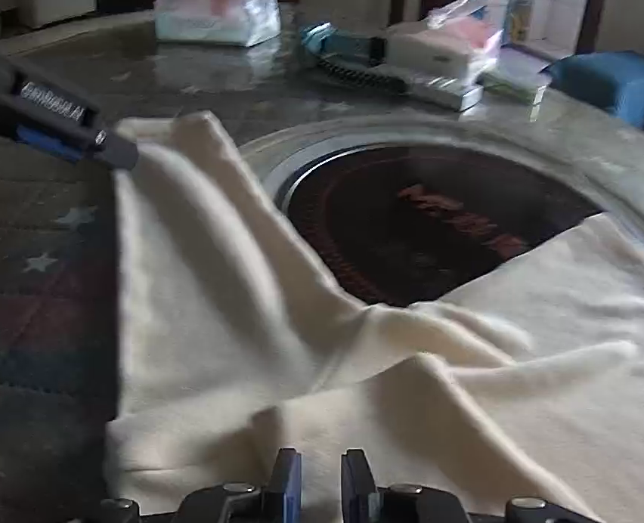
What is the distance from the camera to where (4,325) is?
0.231 m

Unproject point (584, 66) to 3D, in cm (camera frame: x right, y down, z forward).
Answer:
(68.1, -52.6, 130.0)

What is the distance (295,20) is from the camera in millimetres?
754

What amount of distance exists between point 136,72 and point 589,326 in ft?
1.555

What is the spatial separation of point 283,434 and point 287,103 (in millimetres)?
351

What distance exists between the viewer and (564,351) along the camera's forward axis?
240 mm

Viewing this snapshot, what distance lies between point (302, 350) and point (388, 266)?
8.7 centimetres

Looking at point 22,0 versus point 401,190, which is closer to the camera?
point 401,190

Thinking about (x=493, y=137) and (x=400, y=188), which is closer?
(x=400, y=188)

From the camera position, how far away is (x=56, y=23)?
3.649 m

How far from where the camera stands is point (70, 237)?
0.289 meters

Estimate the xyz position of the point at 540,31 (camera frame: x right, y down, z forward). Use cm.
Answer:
(178.9, -194.7, 414.1)

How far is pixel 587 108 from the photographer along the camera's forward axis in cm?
56.7

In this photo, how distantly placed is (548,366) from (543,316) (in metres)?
0.042

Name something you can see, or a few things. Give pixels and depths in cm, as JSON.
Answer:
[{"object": "cream garment", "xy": [582, 394], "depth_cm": 22.1}]

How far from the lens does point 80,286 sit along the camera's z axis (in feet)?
0.843

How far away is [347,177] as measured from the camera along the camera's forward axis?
0.371m

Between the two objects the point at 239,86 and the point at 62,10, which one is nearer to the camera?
the point at 239,86
